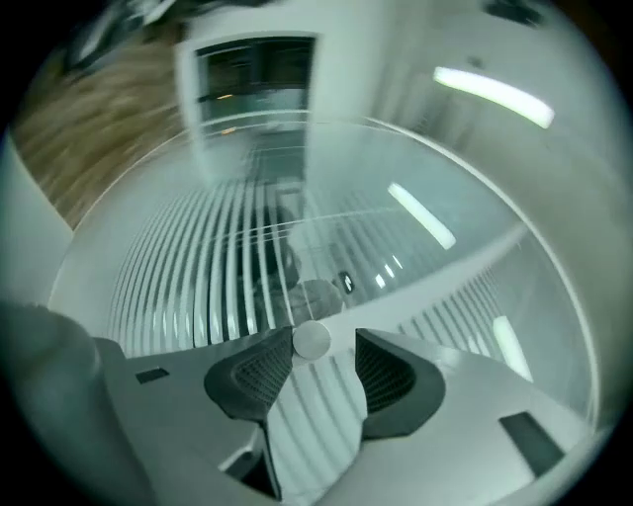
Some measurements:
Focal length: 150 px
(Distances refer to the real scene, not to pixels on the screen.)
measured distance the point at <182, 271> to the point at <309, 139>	25 inches
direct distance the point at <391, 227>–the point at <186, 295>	13 inches
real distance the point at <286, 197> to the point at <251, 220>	3 inches
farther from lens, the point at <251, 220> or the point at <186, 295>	the point at <251, 220>
